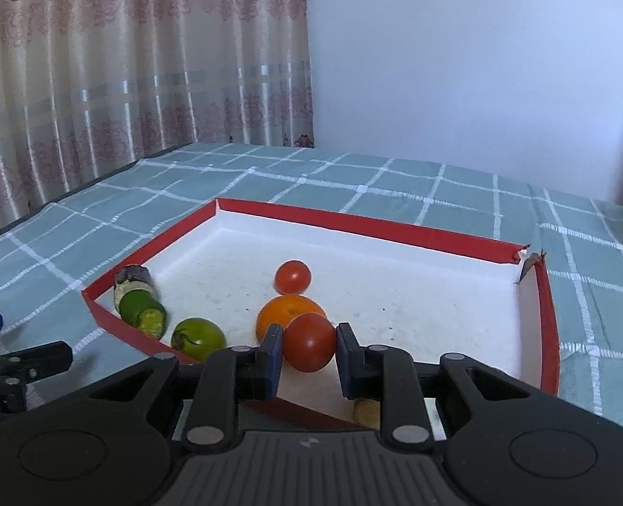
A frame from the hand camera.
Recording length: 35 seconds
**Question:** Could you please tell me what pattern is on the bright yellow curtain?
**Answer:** The curtain is pale, not bright yellow; it has a reddish floral pattern

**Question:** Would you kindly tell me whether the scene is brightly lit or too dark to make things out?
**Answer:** Well enough lit to see clearly

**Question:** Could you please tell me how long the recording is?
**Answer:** 35 seconds

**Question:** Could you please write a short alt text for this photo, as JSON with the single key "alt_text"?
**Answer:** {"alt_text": "A black gripper holds a round red item above a shallow box containing colourful produce, on a checked cloth."}

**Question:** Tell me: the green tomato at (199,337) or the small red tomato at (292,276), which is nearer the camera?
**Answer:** The green tomato

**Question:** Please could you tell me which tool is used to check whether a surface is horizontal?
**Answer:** A spirit level

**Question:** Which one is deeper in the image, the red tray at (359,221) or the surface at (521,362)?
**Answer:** The red tray at (359,221)

